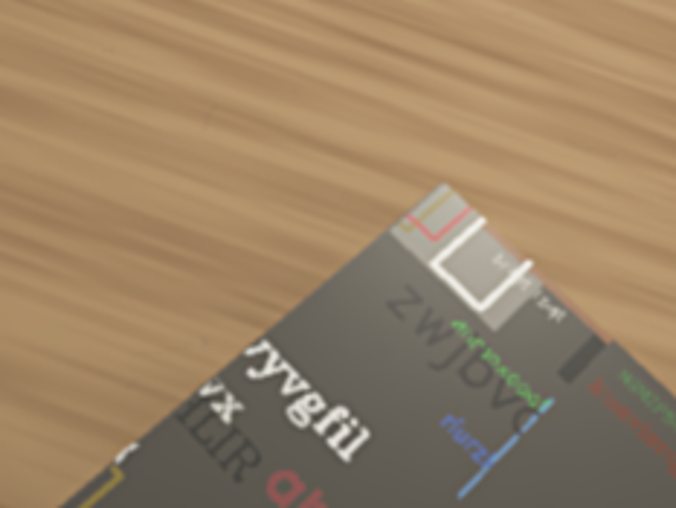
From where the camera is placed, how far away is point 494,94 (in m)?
0.252

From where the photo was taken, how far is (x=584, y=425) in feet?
0.591

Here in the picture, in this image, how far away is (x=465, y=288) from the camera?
7.55 inches

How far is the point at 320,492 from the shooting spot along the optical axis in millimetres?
168

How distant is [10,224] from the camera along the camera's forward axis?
218 millimetres

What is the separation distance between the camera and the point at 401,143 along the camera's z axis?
241 mm

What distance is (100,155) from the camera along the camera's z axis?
9.05 inches

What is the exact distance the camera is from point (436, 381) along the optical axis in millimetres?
181

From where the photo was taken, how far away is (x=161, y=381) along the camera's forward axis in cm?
20.4
